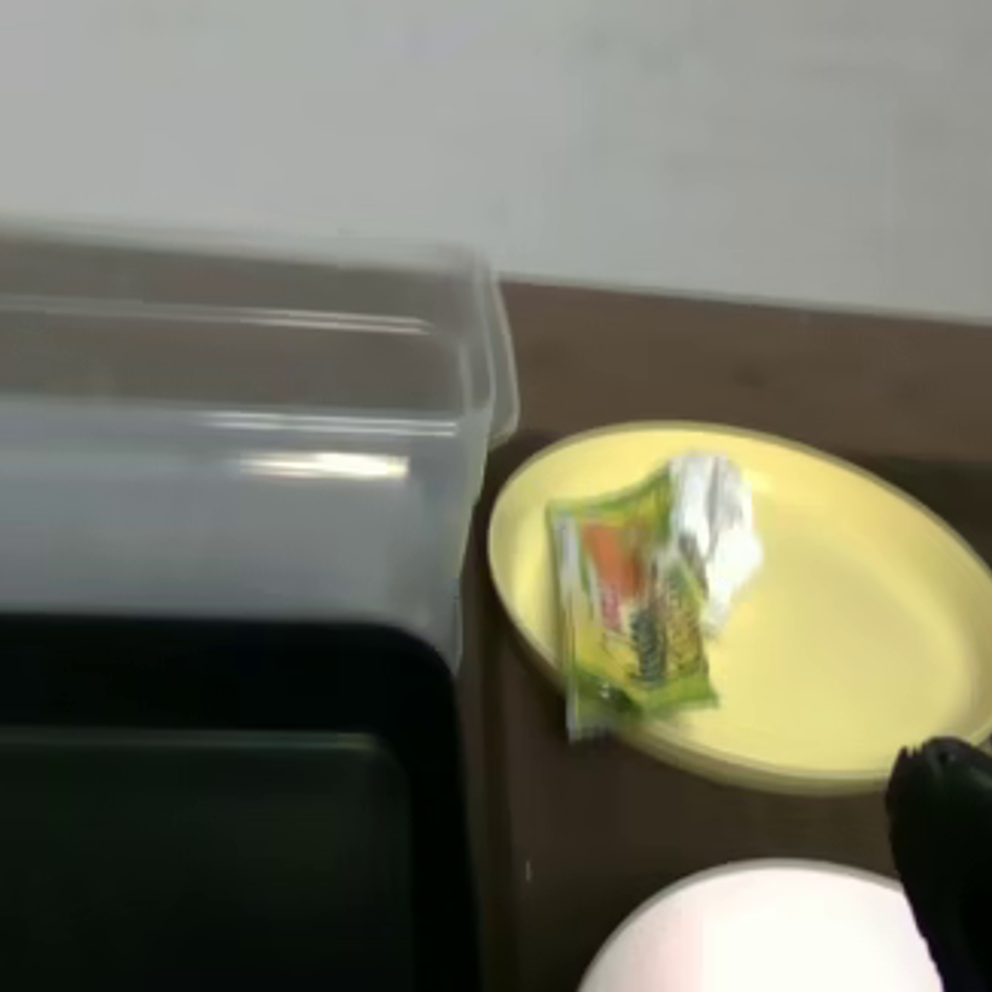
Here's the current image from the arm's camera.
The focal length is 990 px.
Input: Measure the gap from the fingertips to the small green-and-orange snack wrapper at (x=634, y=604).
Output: 24.4 cm.
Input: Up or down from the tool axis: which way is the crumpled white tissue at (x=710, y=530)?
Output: Down.
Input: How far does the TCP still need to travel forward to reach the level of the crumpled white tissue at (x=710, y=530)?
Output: 24.1 cm.
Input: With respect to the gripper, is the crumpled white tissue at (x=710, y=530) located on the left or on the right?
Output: Right.
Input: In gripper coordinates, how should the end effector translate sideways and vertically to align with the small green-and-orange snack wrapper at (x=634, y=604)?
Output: 6.4 cm to the right / 12.0 cm down.
